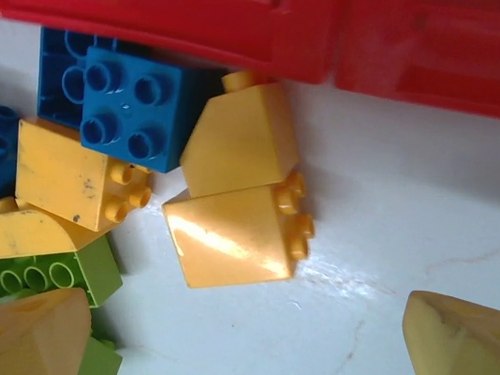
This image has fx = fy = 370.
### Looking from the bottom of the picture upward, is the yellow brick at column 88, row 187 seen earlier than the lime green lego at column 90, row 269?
no

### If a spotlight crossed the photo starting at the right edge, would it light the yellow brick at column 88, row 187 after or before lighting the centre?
after

